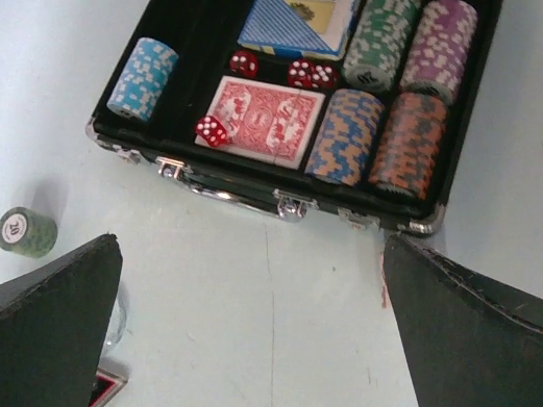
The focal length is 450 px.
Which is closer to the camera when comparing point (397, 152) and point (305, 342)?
point (397, 152)

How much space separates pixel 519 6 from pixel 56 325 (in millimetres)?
399

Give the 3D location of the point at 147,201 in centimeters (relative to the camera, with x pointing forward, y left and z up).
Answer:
(39.2, 11.0, 0.2)

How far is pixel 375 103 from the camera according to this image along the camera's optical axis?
0.316 m

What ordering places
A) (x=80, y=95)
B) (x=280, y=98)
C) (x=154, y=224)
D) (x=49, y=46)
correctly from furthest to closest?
(x=49, y=46)
(x=80, y=95)
(x=154, y=224)
(x=280, y=98)

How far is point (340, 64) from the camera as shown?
0.354 meters

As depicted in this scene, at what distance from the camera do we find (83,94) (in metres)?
0.449

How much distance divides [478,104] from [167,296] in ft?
0.932

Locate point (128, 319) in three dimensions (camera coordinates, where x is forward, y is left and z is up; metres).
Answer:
(0.363, 0.117, -0.094)

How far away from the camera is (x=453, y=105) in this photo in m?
0.314

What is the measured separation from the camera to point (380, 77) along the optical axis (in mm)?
330

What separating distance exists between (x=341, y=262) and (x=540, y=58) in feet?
0.703

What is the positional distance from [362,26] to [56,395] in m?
0.316

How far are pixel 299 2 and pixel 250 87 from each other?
8.7 centimetres

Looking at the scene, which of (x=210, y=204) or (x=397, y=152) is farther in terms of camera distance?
(x=210, y=204)

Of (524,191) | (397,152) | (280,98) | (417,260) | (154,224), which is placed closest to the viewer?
(417,260)

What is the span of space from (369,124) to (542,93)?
0.134 m

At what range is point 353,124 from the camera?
0.310 m

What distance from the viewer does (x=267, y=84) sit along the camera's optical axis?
1.184ft

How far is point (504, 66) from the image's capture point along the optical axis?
1.136 feet

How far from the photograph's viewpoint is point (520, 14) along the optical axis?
0.355 meters

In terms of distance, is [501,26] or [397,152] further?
[501,26]

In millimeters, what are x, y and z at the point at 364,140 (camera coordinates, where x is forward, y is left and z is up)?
(309, -63, 44)
